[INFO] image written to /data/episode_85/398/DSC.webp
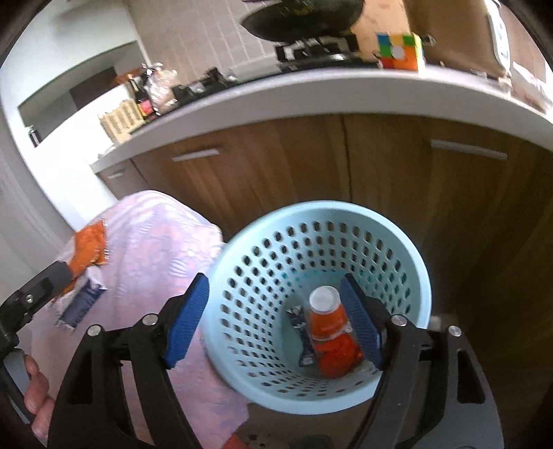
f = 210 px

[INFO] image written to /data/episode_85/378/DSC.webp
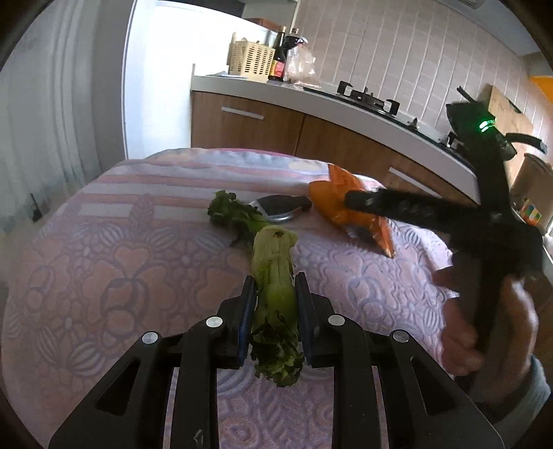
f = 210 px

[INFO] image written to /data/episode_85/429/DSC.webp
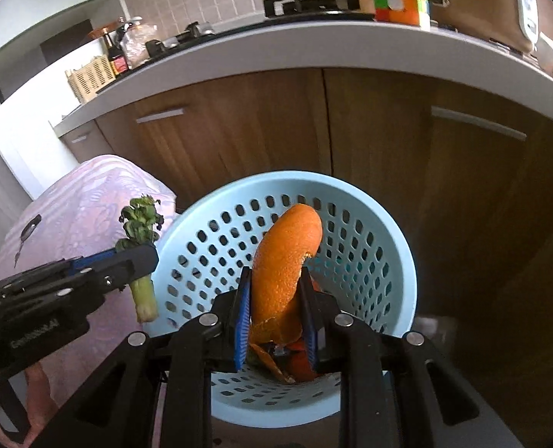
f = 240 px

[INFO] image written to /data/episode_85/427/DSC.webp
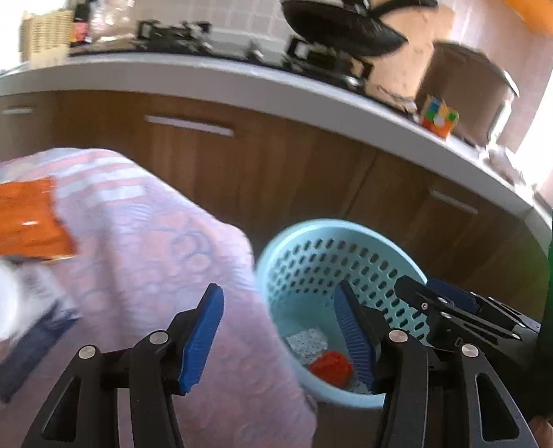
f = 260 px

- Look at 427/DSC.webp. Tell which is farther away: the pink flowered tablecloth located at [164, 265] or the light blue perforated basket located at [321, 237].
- the light blue perforated basket
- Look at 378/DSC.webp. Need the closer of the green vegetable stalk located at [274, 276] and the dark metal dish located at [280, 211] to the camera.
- the green vegetable stalk
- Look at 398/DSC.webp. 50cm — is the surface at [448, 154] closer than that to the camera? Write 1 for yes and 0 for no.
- 1
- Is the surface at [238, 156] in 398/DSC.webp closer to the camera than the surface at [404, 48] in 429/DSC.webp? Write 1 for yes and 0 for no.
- 0
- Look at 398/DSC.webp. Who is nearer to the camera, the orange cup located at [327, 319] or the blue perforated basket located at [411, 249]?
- the blue perforated basket
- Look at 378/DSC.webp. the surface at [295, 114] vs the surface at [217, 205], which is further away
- the surface at [295, 114]
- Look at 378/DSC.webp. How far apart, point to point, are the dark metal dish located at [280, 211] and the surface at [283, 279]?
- 11.1cm
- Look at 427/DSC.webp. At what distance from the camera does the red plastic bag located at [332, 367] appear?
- 37.8cm
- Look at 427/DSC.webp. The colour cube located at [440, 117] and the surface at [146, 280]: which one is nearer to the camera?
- the surface at [146, 280]
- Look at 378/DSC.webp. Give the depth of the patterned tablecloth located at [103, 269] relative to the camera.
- 12.7cm
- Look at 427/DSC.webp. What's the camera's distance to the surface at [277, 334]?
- 19.6cm
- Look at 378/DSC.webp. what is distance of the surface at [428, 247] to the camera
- 24.7cm
